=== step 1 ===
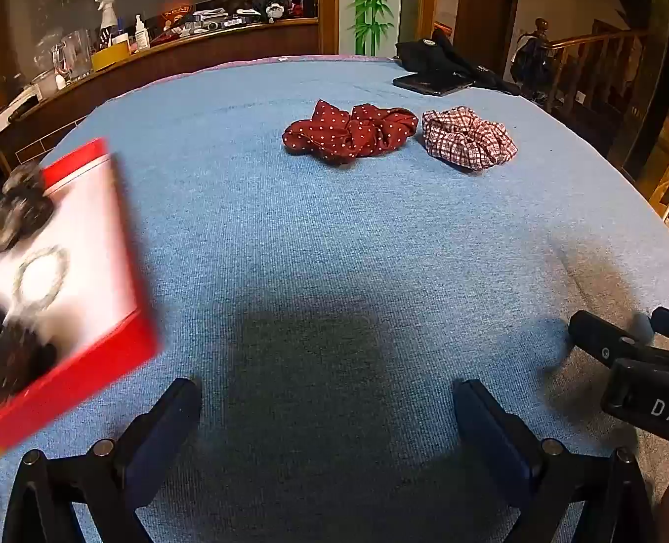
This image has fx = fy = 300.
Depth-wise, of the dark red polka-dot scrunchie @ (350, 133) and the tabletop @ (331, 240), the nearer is the tabletop.
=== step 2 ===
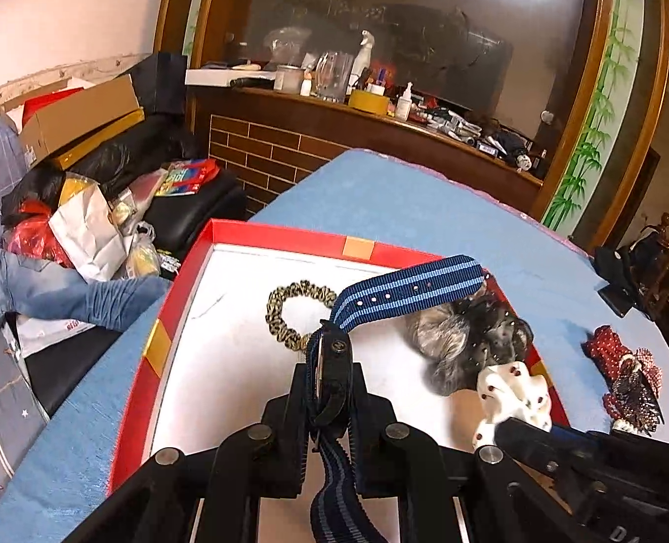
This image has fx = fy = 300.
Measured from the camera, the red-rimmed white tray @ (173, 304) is 16 cm away.
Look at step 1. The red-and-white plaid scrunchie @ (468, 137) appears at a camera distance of 21 cm.
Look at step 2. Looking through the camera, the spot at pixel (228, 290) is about 21 cm away.
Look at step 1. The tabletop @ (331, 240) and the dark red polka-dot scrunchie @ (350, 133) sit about 9 cm from each other.
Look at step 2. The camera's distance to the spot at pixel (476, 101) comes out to 75 cm.
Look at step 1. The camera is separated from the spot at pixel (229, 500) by 8 cm.
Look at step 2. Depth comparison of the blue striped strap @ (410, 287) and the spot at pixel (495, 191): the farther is the spot at pixel (495, 191).
